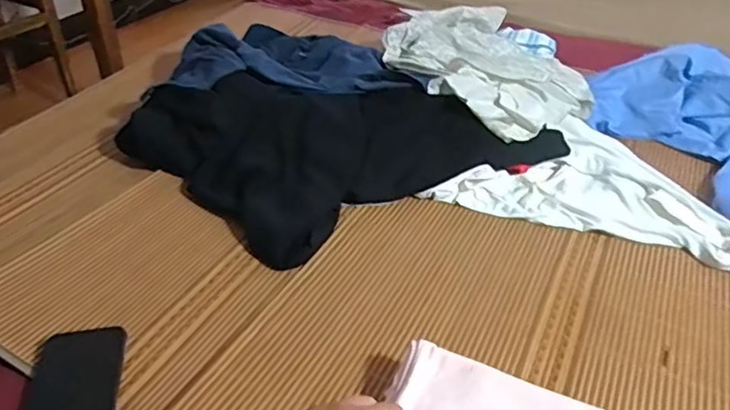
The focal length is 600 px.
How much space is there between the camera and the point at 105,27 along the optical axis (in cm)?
176.3

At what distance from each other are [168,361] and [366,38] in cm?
88.5

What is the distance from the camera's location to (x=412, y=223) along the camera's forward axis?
79.6 cm

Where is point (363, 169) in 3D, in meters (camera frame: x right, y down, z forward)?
(-0.004, -0.051, 0.830)

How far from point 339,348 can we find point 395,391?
0.10 m

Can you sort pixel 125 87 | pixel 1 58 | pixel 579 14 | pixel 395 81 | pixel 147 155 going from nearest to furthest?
pixel 147 155 < pixel 395 81 < pixel 125 87 < pixel 579 14 < pixel 1 58

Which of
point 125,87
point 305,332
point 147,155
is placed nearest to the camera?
point 305,332

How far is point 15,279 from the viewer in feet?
2.20

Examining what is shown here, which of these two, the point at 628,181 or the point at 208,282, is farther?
the point at 628,181

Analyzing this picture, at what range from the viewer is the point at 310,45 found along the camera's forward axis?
1.12m

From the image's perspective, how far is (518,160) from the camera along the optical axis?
0.87 m

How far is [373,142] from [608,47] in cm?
70.4

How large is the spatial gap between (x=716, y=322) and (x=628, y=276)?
3.79 inches

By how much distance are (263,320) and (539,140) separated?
481 millimetres

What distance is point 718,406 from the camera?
591 mm

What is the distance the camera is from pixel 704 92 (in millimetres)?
1018

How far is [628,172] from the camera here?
87.6cm

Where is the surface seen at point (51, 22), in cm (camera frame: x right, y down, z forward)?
(-94.9, -55.1, 172.6)

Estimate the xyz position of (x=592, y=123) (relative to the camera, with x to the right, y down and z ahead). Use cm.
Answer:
(37.4, -13.7, 100.0)

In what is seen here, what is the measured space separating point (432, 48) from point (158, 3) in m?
1.93

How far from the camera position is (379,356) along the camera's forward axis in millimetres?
623

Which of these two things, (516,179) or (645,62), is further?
(645,62)

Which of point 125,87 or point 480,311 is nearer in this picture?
point 480,311
